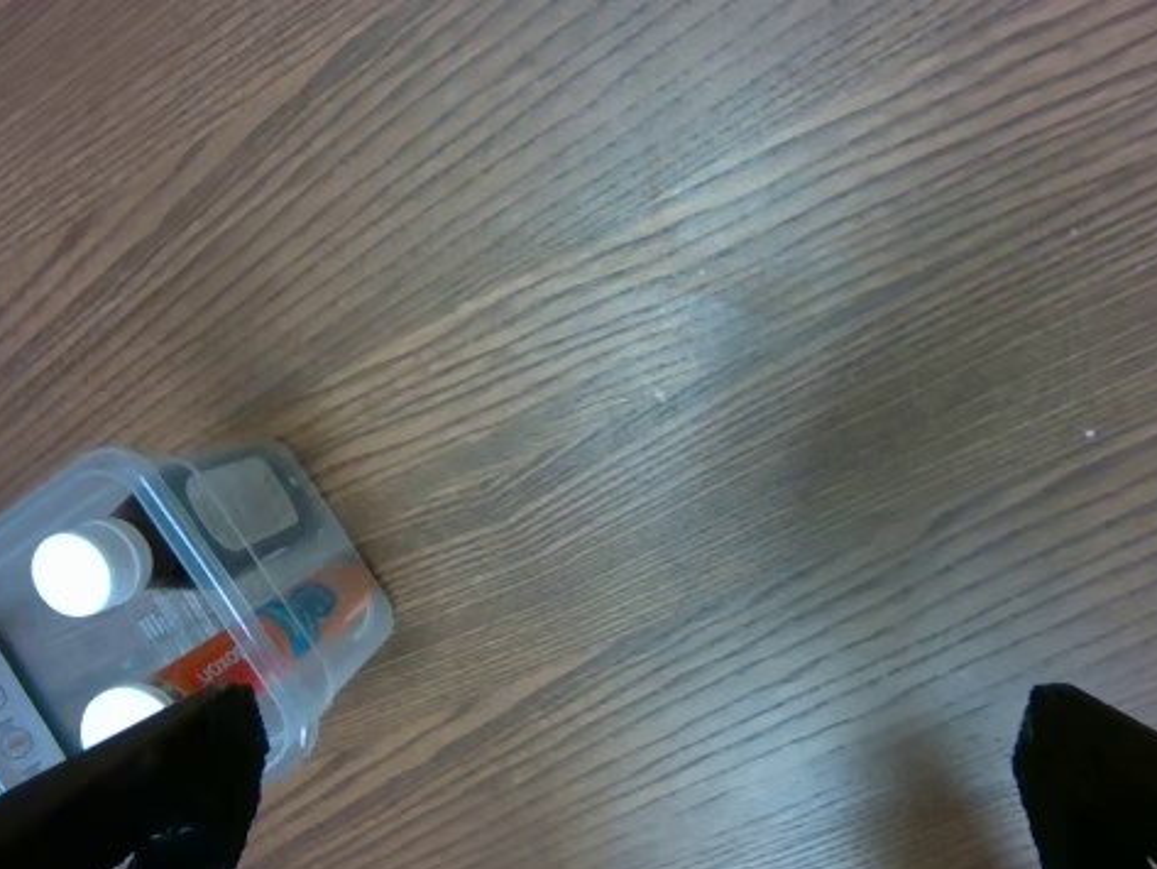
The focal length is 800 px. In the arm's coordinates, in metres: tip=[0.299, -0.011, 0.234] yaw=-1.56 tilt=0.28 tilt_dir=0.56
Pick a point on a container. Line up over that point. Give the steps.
Container: at (221, 529)
Going straight down, the gripper lands at: (719, 411)
Gap right in the image ≈ -0.183 m
Gap up in the image ≈ -0.040 m
Image right, in the arm's axes = (cos(yaw), sin(yaw)) = (cos(-1.56), sin(-1.56)) = (0.011, -1.000)
Image up, in the arm's axes = (-sin(yaw), cos(yaw)) = (1.000, 0.011)
Move = gap right × image right + gap up × image up = -0.183 × (0.011, -1.000) + (-0.040) × (1.000, 0.011) = (-0.042, 0.183) m
Target = tip + move = (0.299, -0.011) + (-0.042, 0.183) = (0.257, 0.172) m
Length of the move = √((-0.042)² + 0.183²) = 0.188 m
Lined up to begin with (within 0.02 m)? 0.188 ≥ 0.02, so no
